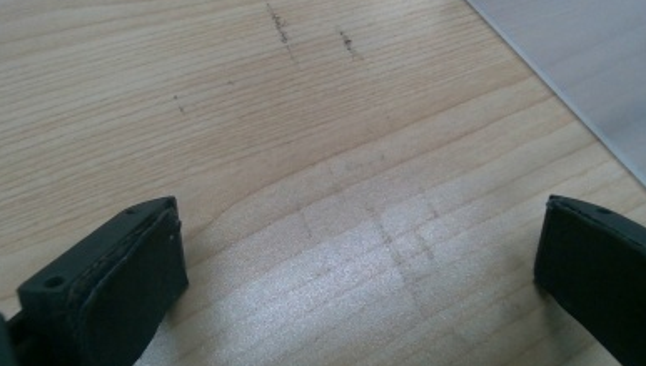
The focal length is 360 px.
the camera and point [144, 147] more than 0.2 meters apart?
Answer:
No.
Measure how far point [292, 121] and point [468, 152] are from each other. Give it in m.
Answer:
Close to 0.056 meters.
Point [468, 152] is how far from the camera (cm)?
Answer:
It's 11.3 centimeters away.
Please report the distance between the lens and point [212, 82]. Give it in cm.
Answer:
It's 12.5 centimeters away.
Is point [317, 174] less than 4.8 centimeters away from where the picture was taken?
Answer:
No.
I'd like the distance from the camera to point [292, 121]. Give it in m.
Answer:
Somewhere near 0.118 meters.
